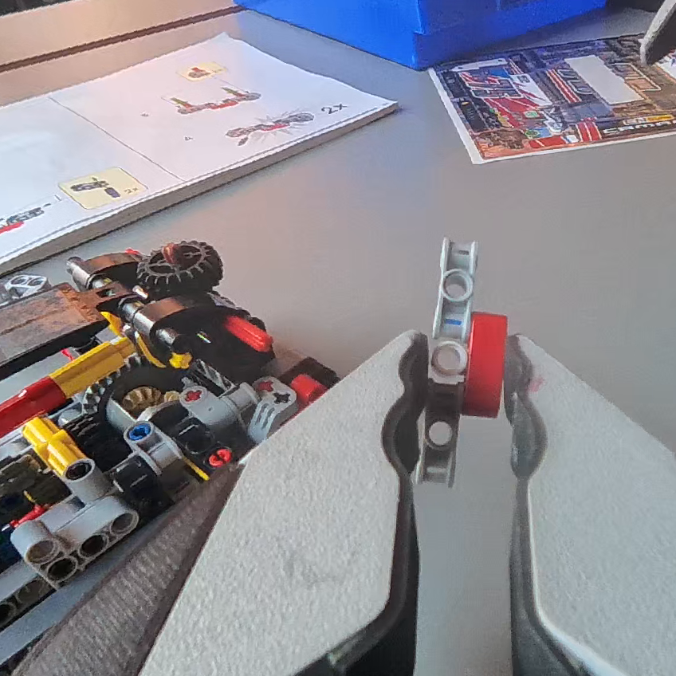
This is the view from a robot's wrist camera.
> Could you estimate how far the spot at x=222, y=493 is from the camera in centimeters?
9.3
> Between the matt grey smooth tabletop at x=614, y=266 and the spot at x=630, y=342, what's the distance in centimeters?
4.6
> Would you say the matt grey smooth tabletop at x=614, y=266 sits under 10 centimeters away from the camera? Reply YES or NO.
NO
> Need to know if the spot at x=570, y=387 is further from the camera than the spot at x=630, y=342. Reply YES or NO.
NO
> Taking depth into account, what's the distance between the spot at x=570, y=387 and the spot at x=143, y=356 in centimeters?
13.1
> How far apart are the spot at x=222, y=493 and the spot at x=136, y=324 in real space, point to point in centimeters?
8.4
> What's the depth to the spot at x=136, y=324 in centimeters?
16.8
> how far away is the spot at x=143, y=356 from the camera in this shot
(in centimeters)
19.8
